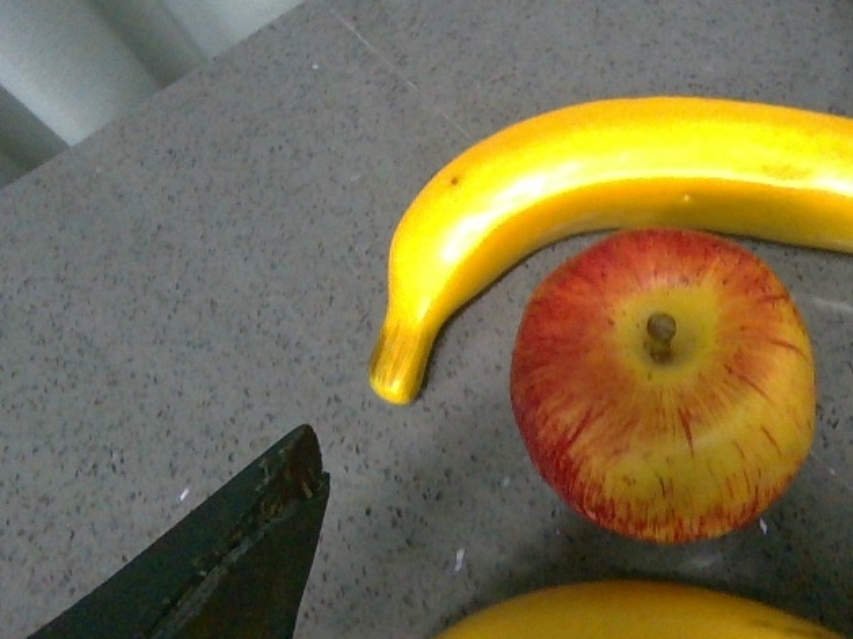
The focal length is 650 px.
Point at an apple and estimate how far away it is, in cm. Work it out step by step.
Location: (664, 370)
Edges: (662, 229), (662, 542)
Size in the image = 542 - 229 = 313 px
True size: about 6.9 cm
Distance from the camera = focal length * true size / size in the image = 650 * 6.9 / 313 = 14.3 cm
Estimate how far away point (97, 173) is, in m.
0.301
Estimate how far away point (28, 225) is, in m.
0.292
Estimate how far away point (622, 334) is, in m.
0.140
